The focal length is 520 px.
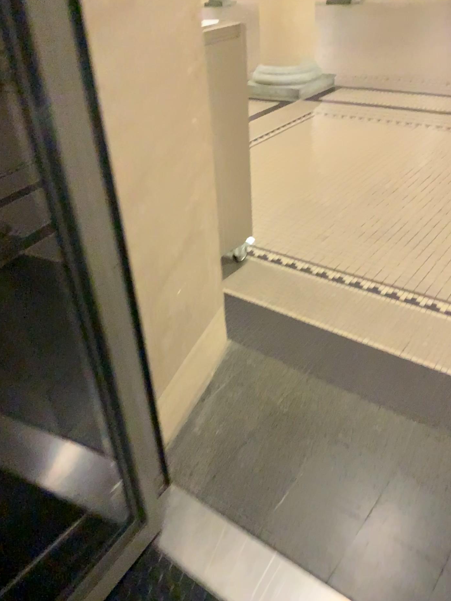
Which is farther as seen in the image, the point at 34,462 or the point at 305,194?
the point at 305,194

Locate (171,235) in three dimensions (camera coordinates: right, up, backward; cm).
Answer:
(-14, 17, -138)

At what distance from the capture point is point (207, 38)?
1713mm

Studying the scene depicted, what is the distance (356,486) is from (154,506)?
54 centimetres

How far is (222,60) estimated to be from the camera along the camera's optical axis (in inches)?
74.7

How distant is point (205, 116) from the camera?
57.8 inches

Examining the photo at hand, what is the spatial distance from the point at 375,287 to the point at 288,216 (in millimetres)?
802

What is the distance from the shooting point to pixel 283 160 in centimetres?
362

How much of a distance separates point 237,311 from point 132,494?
3.38 feet

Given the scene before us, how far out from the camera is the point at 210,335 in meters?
1.82

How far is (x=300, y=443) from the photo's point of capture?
60.9 inches

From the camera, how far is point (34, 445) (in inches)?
41.3

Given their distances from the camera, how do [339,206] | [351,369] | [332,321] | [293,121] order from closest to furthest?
1. [351,369]
2. [332,321]
3. [339,206]
4. [293,121]

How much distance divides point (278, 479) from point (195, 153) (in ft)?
3.07

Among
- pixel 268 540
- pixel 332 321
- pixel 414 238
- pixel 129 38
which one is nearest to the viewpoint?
pixel 129 38

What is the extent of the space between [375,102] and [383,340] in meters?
3.75

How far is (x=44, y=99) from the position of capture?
741 millimetres

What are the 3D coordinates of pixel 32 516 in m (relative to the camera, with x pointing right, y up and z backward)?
(-0.43, -0.48, -1.17)

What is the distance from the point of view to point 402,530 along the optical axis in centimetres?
130

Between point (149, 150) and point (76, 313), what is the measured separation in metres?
0.49

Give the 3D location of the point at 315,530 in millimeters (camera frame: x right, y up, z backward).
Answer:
(224, -578, -1315)

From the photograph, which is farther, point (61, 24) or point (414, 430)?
point (414, 430)

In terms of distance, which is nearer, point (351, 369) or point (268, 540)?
point (268, 540)
